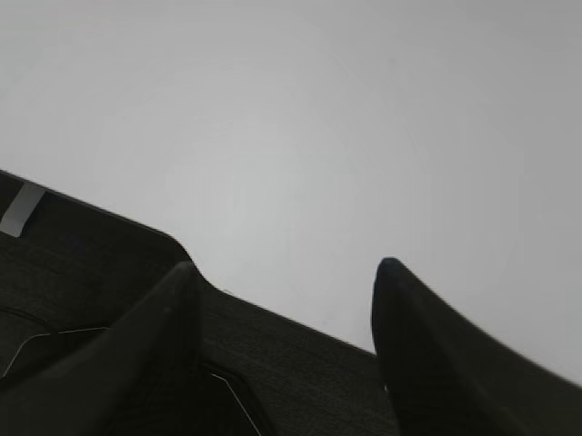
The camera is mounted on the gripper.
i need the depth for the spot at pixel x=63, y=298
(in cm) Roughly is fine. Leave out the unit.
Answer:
100
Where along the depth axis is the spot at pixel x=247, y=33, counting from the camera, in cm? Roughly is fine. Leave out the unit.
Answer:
40
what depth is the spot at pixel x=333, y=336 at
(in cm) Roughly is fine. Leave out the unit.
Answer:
30
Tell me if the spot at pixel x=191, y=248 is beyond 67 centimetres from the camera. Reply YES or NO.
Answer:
NO
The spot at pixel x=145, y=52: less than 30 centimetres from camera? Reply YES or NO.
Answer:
NO
